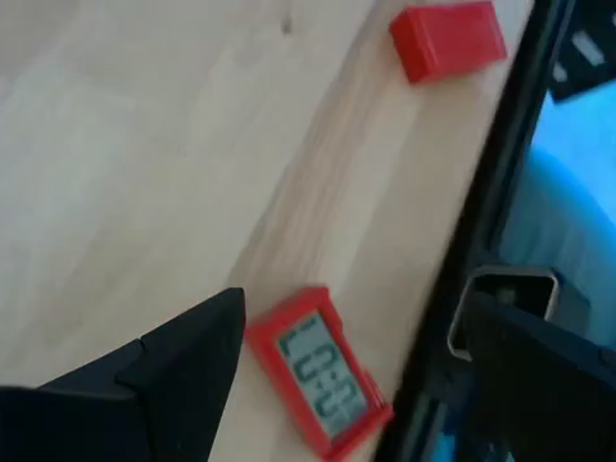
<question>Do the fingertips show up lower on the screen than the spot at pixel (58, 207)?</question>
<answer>yes</answer>
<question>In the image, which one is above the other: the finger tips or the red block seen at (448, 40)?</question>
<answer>the red block seen at (448, 40)</answer>
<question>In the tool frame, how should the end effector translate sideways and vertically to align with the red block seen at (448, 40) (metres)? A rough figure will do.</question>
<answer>right: 0.06 m, then up: 0.08 m</answer>
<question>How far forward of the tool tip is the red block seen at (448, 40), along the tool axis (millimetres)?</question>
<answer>132 mm</answer>
